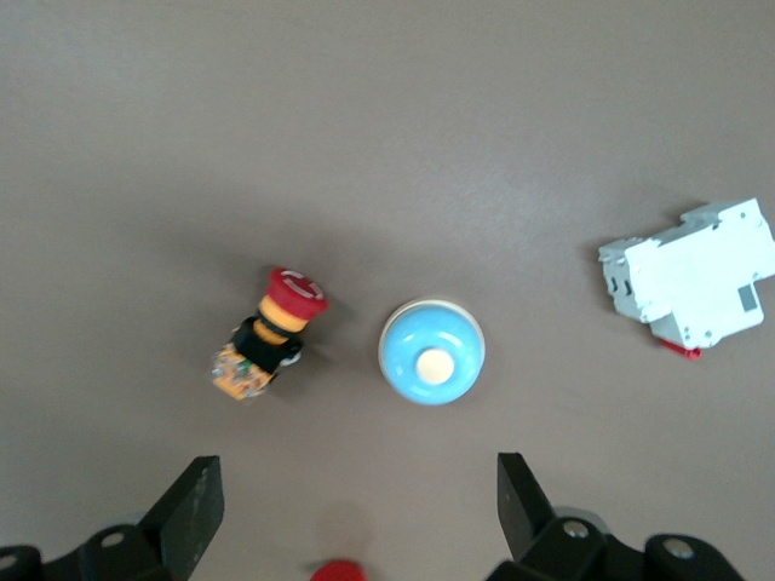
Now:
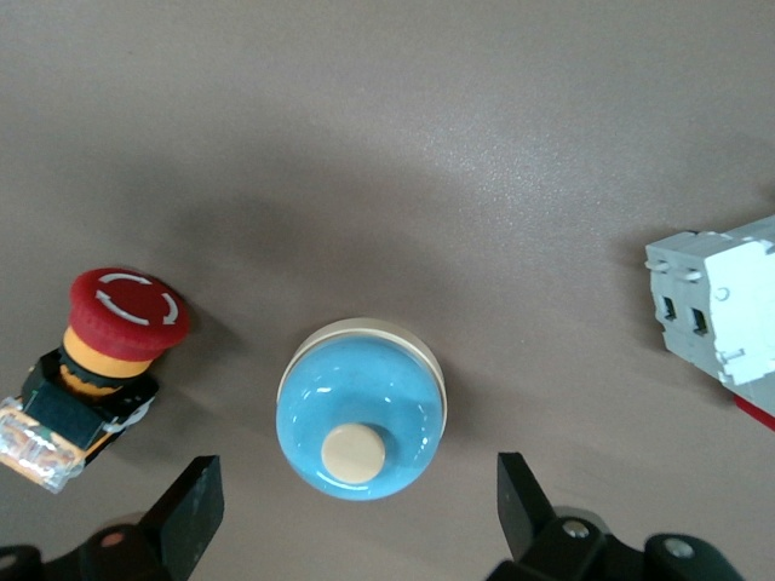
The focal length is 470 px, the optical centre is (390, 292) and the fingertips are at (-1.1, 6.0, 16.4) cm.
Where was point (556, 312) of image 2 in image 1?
[547, 291]
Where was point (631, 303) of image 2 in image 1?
[592, 283]
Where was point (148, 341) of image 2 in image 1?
[313, 307]
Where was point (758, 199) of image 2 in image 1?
[662, 219]
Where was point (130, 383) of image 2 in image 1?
[293, 337]
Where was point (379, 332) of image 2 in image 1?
[442, 303]
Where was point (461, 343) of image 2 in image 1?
[491, 311]
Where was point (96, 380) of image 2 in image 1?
[279, 332]
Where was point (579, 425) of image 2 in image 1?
[565, 361]
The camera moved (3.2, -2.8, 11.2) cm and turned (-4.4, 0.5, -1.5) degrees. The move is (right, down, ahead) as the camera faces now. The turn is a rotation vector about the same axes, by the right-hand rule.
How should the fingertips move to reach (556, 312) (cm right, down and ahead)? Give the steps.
Same point in image 1: (547, 291)
Lens distortion: small
With the camera's turn undone = (547, 291) rotated by (4.4, -0.5, 1.5) degrees = (543, 259)
Disparity in y = 259 - 312 = -53 px
Pixels from centre = 259 - 292 = -33 px
Depth = (focal length * move down - pixels from centre * move ahead) / disparity = (470 * (-2.8) - (-33) * 11.2) / (-53) = (-1316 - (-369.6)) / (-53) = -946.4 / (-53) = 17.9 cm
Right of the camera = (x - centre x) * depth / focal length = (556 - 390) * 17.9 / 470 = 6.3 cm
Down from the camera = (y - centre y) * depth / focal length = (312 - 292) * 17.9 / 470 = 0.8 cm
From the fingertips = (right, down, depth) - fingertips = (6.3, 0.8, 17.9) - (-1.1, 6.0, 16.4) = (7.4, -5.2, 1.5) cm
Between the fingers? no
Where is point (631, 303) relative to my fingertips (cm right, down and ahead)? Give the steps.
Same point in image 1: (592, 283)
Lens distortion: small
With the camera's turn undone = (592, 283) rotated by (4.4, -0.5, 1.5) degrees = (589, 252)
Disparity in y = 252 - 303 = -51 px
Pixels from centre = 252 - 292 = -40 px
Depth = (focal length * move down - pixels from centre * move ahead) / disparity = (470 * (-2.8) - (-40) * 11.2) / (-51) = (-1316 - (-448)) / (-51) = -868 / (-51) = 17.0 cm
Right of the camera = (x - centre x) * depth / focal length = (631 - 390) * 17.0 / 470 = 8.7 cm
Down from the camera = (y - centre y) * depth / focal length = (303 - 292) * 17.0 / 470 = 0.4 cm
From the fingertips = (right, down, depth) - fingertips = (8.7, 0.4, 17.0) - (-1.1, 6.0, 16.4) = (9.8, -5.6, 0.6) cm
Between the fingers? no
